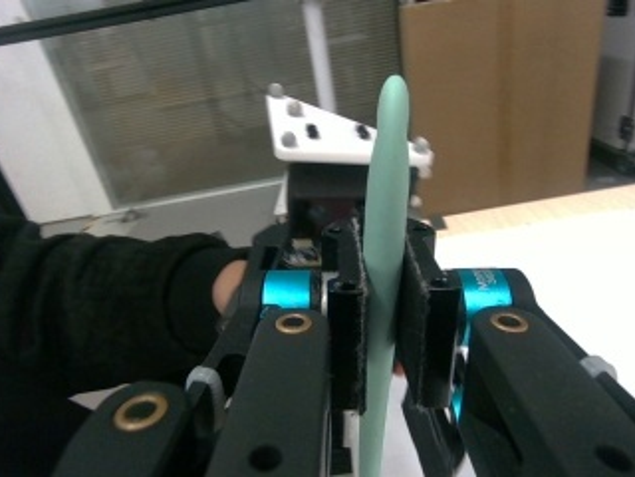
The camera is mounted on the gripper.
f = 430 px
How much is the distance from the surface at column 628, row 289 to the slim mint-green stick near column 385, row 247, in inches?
16.4 in
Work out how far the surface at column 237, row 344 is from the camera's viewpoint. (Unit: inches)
3.1 in
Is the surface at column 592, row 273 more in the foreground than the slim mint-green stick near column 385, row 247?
no
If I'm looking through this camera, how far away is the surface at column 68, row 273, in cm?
38.1 cm
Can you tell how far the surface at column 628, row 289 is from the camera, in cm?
39.6 cm
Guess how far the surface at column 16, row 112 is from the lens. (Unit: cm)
235.0 cm
